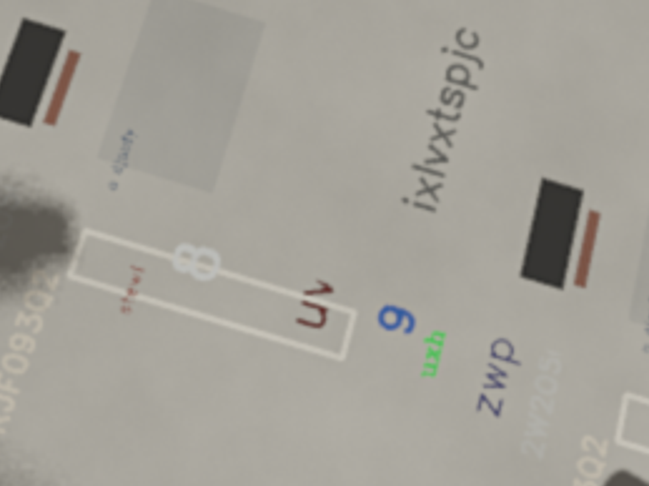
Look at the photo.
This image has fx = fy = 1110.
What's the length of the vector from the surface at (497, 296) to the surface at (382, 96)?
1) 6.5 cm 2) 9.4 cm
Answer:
1
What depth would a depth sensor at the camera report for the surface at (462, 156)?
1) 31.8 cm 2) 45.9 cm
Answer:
1
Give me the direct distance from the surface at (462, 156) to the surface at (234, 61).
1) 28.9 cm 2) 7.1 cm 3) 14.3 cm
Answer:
2
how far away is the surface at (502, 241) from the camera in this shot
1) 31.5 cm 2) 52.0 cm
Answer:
1
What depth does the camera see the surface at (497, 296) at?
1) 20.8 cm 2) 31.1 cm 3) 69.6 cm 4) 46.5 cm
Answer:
2
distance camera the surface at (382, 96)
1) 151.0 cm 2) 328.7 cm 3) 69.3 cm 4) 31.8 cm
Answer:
4
